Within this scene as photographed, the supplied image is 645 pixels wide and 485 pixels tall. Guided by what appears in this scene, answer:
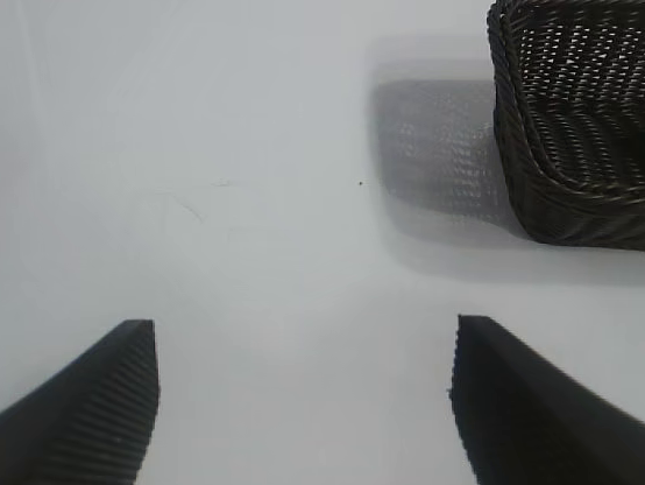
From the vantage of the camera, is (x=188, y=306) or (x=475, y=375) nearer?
(x=475, y=375)

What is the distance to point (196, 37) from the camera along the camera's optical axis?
1.868ft

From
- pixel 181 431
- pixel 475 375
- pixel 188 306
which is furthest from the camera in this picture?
pixel 188 306

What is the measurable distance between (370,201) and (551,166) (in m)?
0.136

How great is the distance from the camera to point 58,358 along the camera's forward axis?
1.201 feet

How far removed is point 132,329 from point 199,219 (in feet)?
1.097

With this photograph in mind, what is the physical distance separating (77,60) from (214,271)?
275 millimetres

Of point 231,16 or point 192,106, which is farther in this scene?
point 231,16

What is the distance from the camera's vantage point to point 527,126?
15.17 inches

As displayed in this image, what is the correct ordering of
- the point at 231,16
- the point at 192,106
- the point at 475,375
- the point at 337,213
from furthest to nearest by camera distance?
the point at 231,16, the point at 192,106, the point at 337,213, the point at 475,375

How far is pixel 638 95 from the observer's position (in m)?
0.510

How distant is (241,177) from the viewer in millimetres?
464

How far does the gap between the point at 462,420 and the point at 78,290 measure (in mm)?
333

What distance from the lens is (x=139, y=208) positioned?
1.449 ft

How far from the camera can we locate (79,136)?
485mm

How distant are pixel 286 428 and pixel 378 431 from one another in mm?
52

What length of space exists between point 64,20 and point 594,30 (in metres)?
0.479

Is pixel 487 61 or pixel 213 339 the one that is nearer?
pixel 213 339

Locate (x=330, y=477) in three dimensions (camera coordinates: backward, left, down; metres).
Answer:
(-0.333, -0.004, 0.127)

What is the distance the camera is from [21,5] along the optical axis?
59.1 cm

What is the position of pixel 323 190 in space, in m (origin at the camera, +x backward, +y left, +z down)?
(-0.459, 0.000, -0.040)

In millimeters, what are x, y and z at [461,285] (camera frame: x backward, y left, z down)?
(-413, -94, 29)

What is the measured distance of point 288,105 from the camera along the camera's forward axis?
0.517 meters
